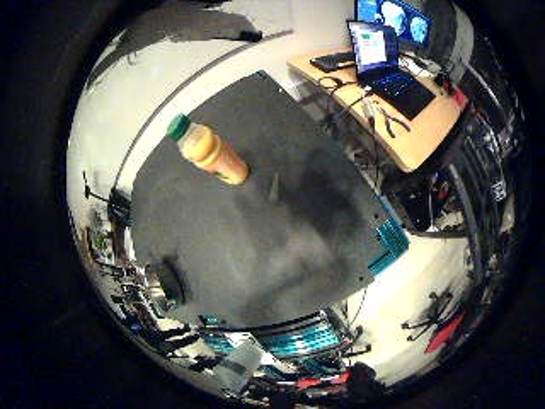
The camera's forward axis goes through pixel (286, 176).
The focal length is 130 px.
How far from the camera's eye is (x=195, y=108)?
53.3cm

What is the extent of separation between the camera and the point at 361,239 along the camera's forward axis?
216 mm

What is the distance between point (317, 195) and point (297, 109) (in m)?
0.259

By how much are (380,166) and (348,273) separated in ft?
3.299

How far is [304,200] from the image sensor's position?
0.263m

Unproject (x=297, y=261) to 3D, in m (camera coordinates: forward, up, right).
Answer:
(0.220, -0.169, 0.003)

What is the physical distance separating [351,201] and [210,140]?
0.921 ft

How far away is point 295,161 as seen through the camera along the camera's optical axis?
301mm

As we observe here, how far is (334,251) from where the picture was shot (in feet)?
0.711

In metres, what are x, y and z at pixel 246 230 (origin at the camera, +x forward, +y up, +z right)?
(0.258, -0.125, -0.108)

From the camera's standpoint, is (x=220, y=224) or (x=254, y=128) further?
(x=254, y=128)

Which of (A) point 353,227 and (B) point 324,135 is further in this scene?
(B) point 324,135

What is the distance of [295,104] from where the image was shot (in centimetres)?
37.4

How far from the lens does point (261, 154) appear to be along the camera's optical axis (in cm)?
32.4

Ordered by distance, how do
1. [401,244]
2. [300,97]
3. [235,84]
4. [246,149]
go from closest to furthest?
[401,244]
[246,149]
[235,84]
[300,97]

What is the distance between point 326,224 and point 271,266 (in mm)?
140

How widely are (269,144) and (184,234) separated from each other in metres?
0.363

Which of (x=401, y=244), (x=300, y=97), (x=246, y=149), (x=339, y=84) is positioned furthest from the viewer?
(x=300, y=97)

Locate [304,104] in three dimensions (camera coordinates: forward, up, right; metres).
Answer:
(0.989, 0.568, 0.069)

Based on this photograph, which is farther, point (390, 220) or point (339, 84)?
point (339, 84)

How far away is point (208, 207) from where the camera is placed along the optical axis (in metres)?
0.295

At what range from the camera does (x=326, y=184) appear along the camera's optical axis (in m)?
0.268

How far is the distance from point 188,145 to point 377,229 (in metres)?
0.360
